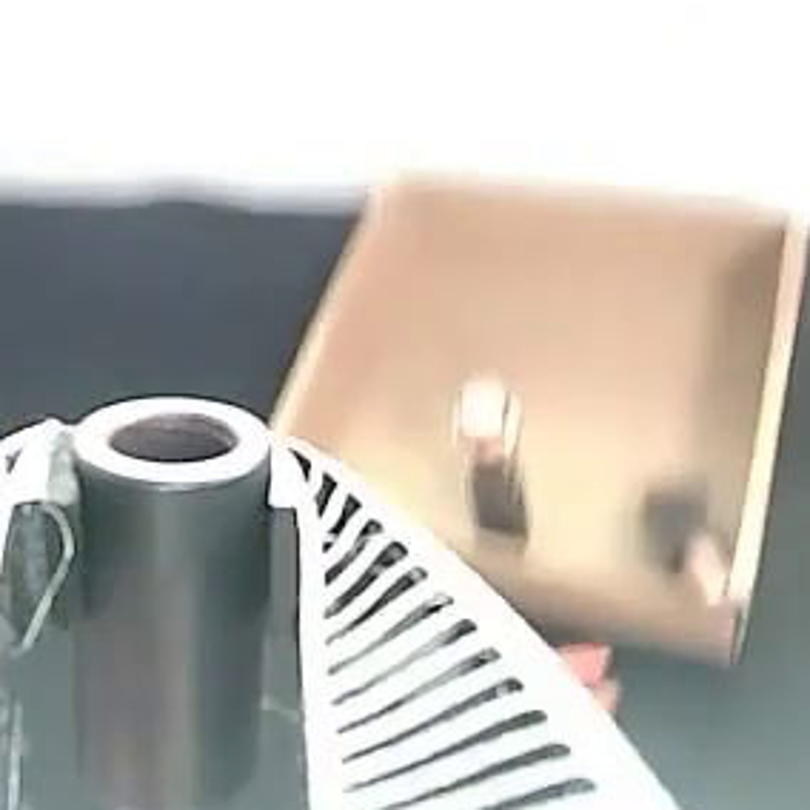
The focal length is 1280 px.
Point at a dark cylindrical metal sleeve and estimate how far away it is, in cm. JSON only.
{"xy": [183, 668], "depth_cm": 12.7}
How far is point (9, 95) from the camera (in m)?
0.617
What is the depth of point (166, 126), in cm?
59.8
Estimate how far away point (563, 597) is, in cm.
42.0
